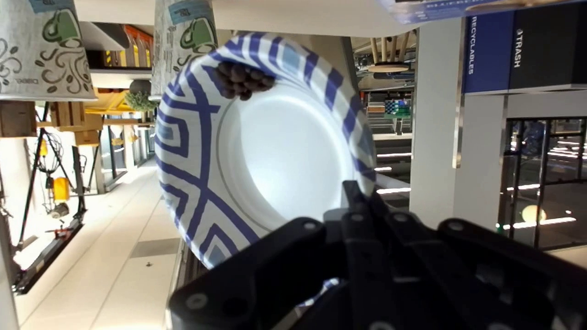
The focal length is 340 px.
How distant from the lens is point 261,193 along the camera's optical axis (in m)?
0.244

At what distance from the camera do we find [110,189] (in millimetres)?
5801

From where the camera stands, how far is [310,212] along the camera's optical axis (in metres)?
0.227

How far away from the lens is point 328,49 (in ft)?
5.036

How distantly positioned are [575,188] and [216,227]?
433.1 centimetres

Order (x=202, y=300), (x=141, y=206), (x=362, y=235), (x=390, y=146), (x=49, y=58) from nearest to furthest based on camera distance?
(x=202, y=300)
(x=362, y=235)
(x=49, y=58)
(x=141, y=206)
(x=390, y=146)

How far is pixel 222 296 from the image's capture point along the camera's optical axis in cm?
8.6

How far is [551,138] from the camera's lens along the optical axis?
10.660 ft

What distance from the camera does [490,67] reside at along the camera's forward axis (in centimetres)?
227.0

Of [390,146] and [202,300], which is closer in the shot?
[202,300]

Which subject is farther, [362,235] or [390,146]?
[390,146]

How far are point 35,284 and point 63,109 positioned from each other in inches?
100.04

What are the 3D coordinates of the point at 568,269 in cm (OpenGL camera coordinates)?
(7.9, -3.0, -9.7)

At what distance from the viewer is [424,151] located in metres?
2.961

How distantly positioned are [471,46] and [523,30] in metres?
0.376

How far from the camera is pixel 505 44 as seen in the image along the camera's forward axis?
2.159m

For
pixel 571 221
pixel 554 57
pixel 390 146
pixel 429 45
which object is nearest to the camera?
pixel 554 57

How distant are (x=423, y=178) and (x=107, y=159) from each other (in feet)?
16.958

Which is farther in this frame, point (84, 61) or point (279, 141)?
point (84, 61)

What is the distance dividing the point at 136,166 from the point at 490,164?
5.951 meters

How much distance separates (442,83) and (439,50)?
0.265 m

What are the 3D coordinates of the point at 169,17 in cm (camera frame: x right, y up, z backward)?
(-13.1, 15.4, -34.7)

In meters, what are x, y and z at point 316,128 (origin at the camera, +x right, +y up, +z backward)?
(0.013, 0.024, -0.212)
